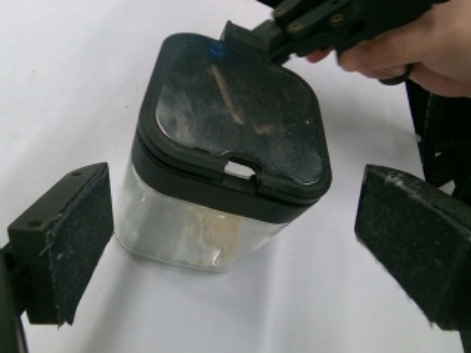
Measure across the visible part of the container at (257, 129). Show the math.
Actual size ≈ 7.6 cm
Edges: (135, 137), (329, 185)
Size in pixels = sqrt((329 - 135)^2 + (185 - 137)^2) = 200 px
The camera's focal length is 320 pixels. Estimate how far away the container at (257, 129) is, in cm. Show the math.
Depth = focal length * actual size / size in pixels = 320 * 7.6 / 200 = 12.2 cm
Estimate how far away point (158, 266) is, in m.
0.171
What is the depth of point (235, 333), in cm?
16.5
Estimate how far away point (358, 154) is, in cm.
28.0
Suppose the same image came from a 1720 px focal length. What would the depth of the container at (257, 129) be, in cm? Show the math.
Depth = focal length * actual size / size in pixels = 1720 * 7.6 / 200 = 65.4 cm
